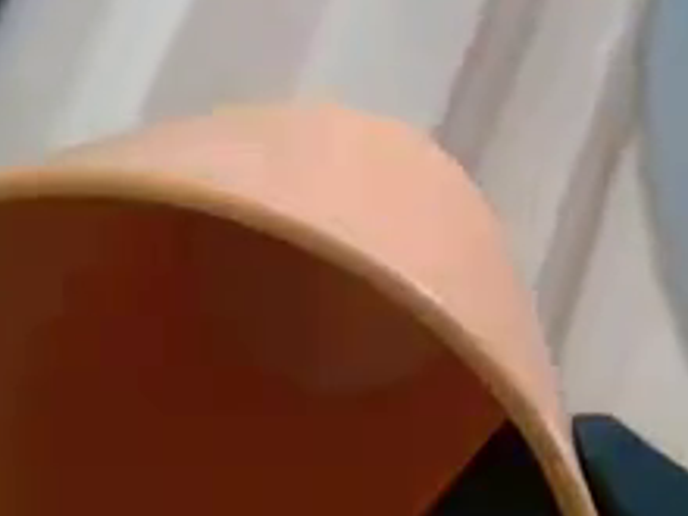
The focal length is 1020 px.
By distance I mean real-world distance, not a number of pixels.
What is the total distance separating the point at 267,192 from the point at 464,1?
0.26 m

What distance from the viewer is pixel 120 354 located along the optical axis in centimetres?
14.5

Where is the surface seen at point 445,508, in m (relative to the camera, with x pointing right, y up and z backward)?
(0.008, -0.020, -0.079)

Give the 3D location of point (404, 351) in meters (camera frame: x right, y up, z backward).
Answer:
(0.010, -0.015, -0.161)

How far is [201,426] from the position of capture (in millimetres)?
152

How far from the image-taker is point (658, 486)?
3.22 inches

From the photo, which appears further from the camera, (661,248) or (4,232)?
(661,248)

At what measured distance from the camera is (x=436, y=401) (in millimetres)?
154

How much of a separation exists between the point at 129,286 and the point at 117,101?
0.621 feet

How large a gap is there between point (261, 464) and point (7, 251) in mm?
52

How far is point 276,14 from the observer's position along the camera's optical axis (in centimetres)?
32.6

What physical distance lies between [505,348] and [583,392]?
22.4 cm

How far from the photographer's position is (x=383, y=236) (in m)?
0.08

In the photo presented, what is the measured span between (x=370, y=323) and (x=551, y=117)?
0.17 metres

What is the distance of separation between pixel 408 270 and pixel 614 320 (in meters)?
0.24

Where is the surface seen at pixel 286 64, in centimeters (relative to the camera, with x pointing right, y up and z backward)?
(-1.7, 6.0, -32.3)

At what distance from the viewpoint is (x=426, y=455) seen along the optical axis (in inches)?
5.81

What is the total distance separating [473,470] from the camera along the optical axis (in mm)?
87

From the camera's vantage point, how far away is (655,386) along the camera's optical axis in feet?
0.97
